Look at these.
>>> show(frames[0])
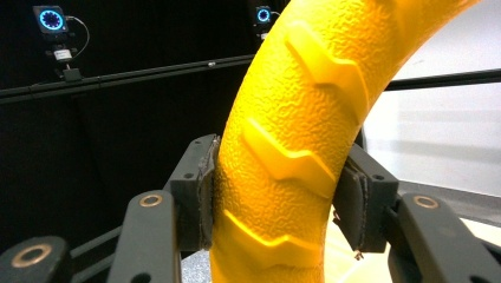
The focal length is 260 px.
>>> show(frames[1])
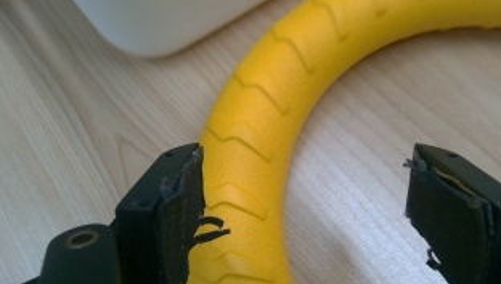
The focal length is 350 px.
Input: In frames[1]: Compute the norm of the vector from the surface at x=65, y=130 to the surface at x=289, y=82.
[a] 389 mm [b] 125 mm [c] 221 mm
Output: b
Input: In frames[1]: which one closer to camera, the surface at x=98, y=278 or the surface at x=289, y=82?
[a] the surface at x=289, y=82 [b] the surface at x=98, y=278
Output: b
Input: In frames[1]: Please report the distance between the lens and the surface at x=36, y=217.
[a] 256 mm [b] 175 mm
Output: b
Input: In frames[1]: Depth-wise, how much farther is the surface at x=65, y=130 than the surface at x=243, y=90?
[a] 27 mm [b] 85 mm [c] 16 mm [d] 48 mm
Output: d
